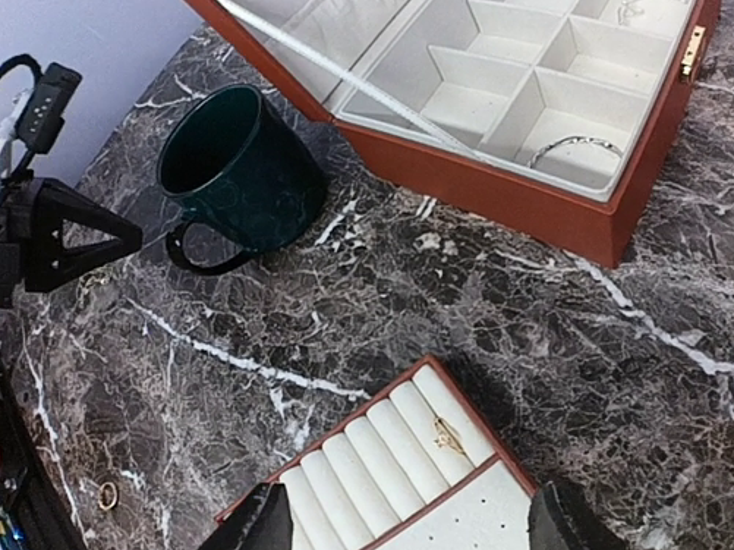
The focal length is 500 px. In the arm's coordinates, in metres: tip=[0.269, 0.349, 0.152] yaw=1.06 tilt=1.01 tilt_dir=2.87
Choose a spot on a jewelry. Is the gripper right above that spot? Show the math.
Jewelry: pixel (586, 141)
Going straight down, the gripper lands at: (512, 509)
Gap right in the image ~ 0.062 m
Gap up in the image ~ 0.193 m
Image right, in the arm's axes = (cos(yaw), sin(yaw)) = (cos(1.06), sin(1.06)) = (0.489, 0.872)
Image up, in the arm's axes = (-sin(yaw), cos(yaw)) = (-0.872, 0.489)
Move = gap right * image right + gap up * image up = 0.062 * (0.489, 0.872) + 0.193 * (-0.872, 0.489) = (-0.138, 0.148) m
Goal = tip + move = (0.269, 0.349) + (-0.138, 0.148) = (0.131, 0.497) m
Length of the move = sqrt((-0.138)**2 + 0.148**2) = 0.202 m
Lined up (within 0.02 m)? 0.202 >= 0.02, so no
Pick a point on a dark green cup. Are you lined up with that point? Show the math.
Dark green cup: pixel (241, 175)
Going straight down, the gripper lands at: (512, 509)
Gap right in the image ~ -0.127 m
Gap up in the image ~ 0.173 m
Image right, in the arm's axes = (cos(yaw), sin(yaw)) = (cos(1.06), sin(1.06)) = (0.489, 0.872)
Image up, in the arm's axes = (-sin(yaw), cos(yaw)) = (-0.872, 0.489)
Move = gap right * image right + gap up * image up = -0.127 * (0.489, 0.872) + 0.173 * (-0.872, 0.489) = (-0.213, -0.026) m
Goal = tip + move = (0.269, 0.349) + (-0.213, -0.026) = (0.056, 0.323) m
Length of the move = sqrt((-0.213)**2 + (-0.026)**2) = 0.215 m
Lined up (within 0.02 m)? 0.215 >= 0.02, so no
